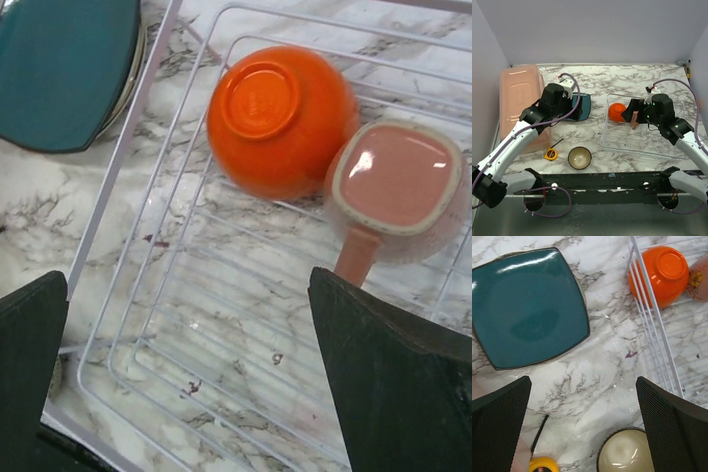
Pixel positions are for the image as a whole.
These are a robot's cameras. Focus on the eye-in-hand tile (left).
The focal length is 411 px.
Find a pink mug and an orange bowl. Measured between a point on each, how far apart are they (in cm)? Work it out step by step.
Pink mug: at (398, 187), depth ≈ 17.8 cm
Orange bowl: at (278, 117), depth ≈ 25.2 cm
Gap across the image ≈ 6.3 cm
Depth gap = 25.2 - 17.8 = 7.4 cm
Distance = sqrt(gap across the image^2 + depth gap^2) = sqrt(6.3^2 + 7.4^2) = 9.7 cm
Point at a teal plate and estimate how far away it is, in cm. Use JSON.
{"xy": [60, 57], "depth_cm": 39.7}
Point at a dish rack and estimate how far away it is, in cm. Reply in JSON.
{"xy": [110, 187], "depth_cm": 26.9}
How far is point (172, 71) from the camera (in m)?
0.384
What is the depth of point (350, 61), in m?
0.321
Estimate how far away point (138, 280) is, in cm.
37.7
